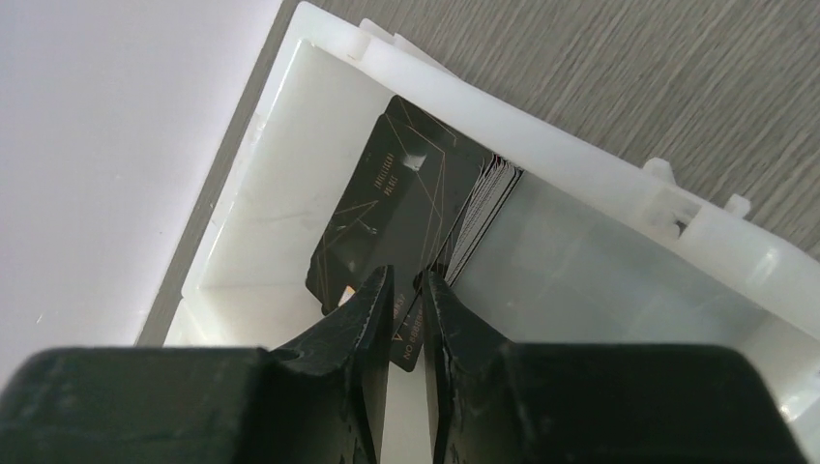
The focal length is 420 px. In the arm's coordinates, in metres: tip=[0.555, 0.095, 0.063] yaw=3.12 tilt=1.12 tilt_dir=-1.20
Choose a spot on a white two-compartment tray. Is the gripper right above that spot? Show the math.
White two-compartment tray: pixel (613, 261)
Where the gripper would land: (463, 279)
Gap right in the image ~ 0.061 m
Gap up in the image ~ 0.007 m
Image right, in the arm's axes = (cos(yaw), sin(yaw)) = (cos(3.12), sin(3.12)) = (-1.000, 0.022)
Image up, in the arm's axes = (-sin(yaw), cos(yaw)) = (-0.022, -1.000)
Move = gap right * image right + gap up * image up = 0.061 * (-1.000, 0.022) + 0.007 * (-0.022, -1.000) = (-0.061, -0.006) m
Target = tip + move = (0.555, 0.095) + (-0.061, -0.006) = (0.494, 0.089) m
Distance to move = sqrt((-0.061)**2 + (-0.006)**2) = 0.061 m
Lined up (within 0.02 m)? 0.061 >= 0.02, so no
